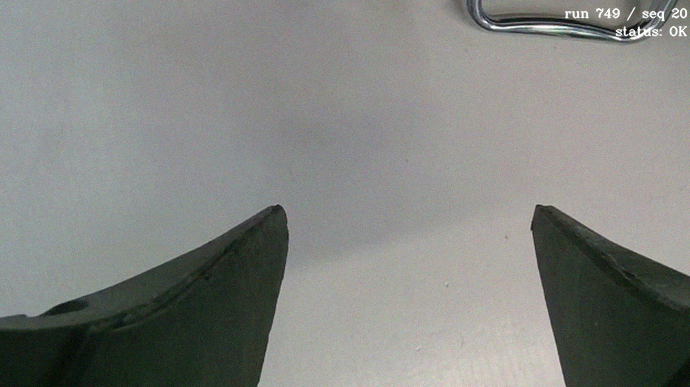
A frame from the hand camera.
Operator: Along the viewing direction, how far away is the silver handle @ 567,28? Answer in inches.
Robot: Around 9.7 in
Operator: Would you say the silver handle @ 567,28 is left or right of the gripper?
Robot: Right
